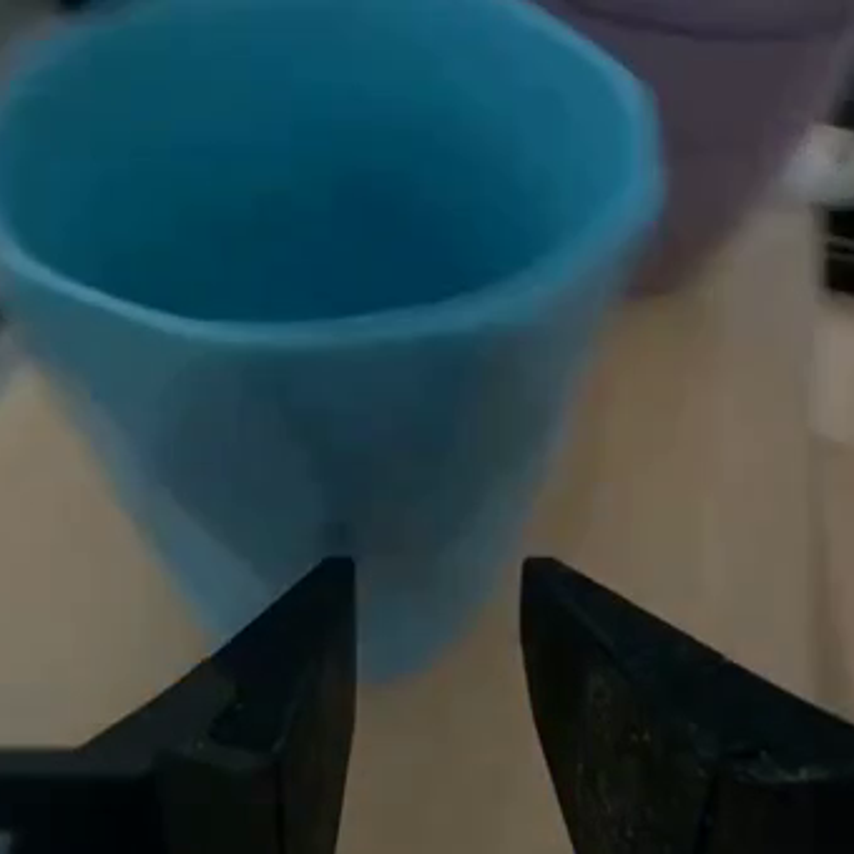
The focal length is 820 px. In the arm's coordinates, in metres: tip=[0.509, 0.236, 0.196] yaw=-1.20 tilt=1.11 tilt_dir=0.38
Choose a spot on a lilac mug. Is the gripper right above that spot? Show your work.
Lilac mug: at (742, 61)
Where the gripper would land: (441, 756)
Error right in the picture: about 0.068 m
Error up in the picture: about 0.113 m
Picture right, in the arm's axes = (cos(yaw), sin(yaw)) = (cos(-1.20), sin(-1.20)) = (0.362, -0.932)
Picture up, in the arm's axes = (-sin(yaw), cos(yaw)) = (0.932, 0.362)
Move = error right * picture right + error up * picture up = 0.068 * (0.362, -0.932) + 0.113 * (0.932, 0.362) = (0.130, -0.022) m
New position = tip + move = (0.509, 0.236) + (0.130, -0.022) = (0.639, 0.214) m
Distance to move = sqrt(0.130^2 + (-0.022)^2) = 0.132 m
Lined up (within 0.02 m)? 0.132 >= 0.02, so no
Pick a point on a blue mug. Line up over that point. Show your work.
Blue mug: at (312, 197)
Where the gripper would land: (441, 756)
Error right in the picture: about -0.022 m
Error up in the picture: about 0.082 m
Picture right, in the arm's axes = (cos(yaw), sin(yaw)) = (cos(-1.20), sin(-1.20)) = (0.362, -0.932)
Picture up, in the arm's axes = (-sin(yaw), cos(yaw)) = (0.932, 0.362)
Move = error right * picture right + error up * picture up = -0.022 * (0.362, -0.932) + 0.082 * (0.932, 0.362) = (0.068, 0.050) m
New position = tip + move = (0.509, 0.236) + (0.068, 0.050) = (0.577, 0.286) m
Distance to move = sqrt(0.068^2 + 0.050^2) = 0.084 m
Lined up already (within 0.02 m)? 0.084 >= 0.02, so no
